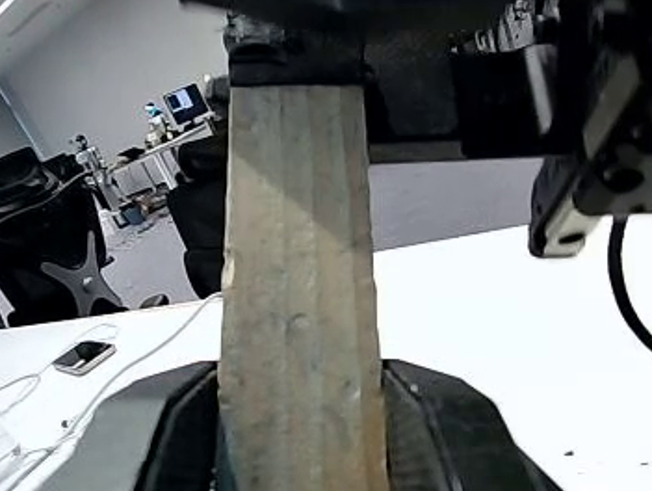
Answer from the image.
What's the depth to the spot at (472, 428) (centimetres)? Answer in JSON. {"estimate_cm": 6.8}
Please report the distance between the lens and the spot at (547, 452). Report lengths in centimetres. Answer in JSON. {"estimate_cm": 34.5}
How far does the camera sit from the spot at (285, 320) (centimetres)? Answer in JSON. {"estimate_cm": 9.6}
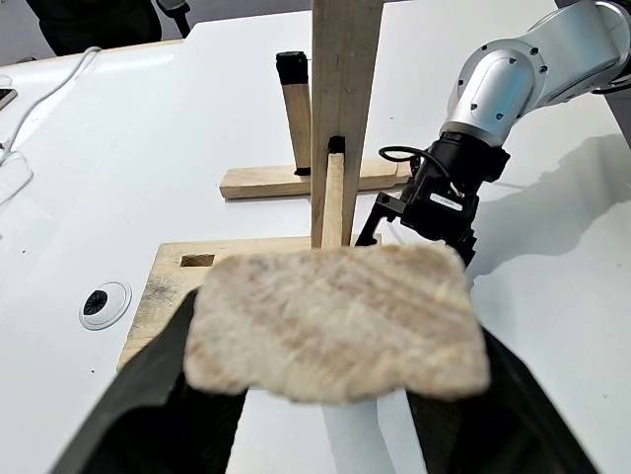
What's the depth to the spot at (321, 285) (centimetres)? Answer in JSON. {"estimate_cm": 5.8}
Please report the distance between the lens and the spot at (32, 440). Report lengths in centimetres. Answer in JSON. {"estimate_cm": 24.4}
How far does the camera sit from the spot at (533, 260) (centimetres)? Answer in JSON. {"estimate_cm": 27.3}
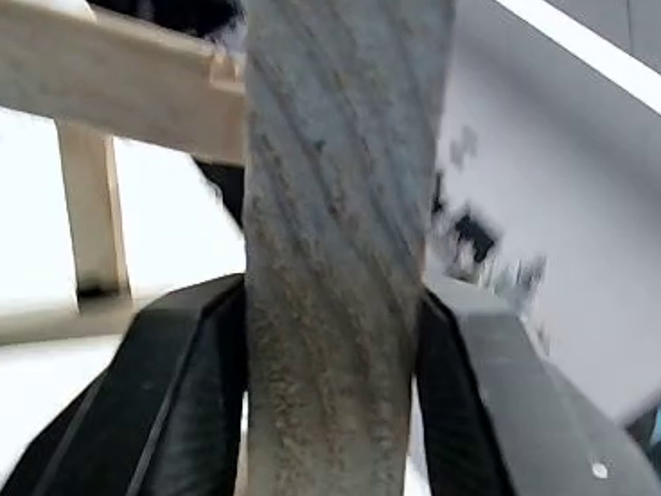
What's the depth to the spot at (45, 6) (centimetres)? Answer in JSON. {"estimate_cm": 14.1}
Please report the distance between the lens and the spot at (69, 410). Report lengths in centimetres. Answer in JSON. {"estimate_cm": 6.1}
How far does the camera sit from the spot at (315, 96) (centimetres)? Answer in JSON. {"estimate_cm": 8.1}
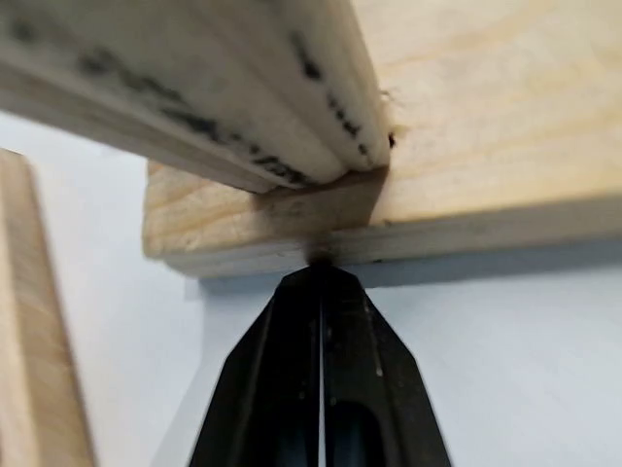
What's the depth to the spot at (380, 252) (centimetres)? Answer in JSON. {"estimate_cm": 8.1}
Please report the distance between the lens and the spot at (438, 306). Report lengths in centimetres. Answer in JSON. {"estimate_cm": 8.1}
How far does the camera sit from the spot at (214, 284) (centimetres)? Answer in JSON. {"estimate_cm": 11.6}
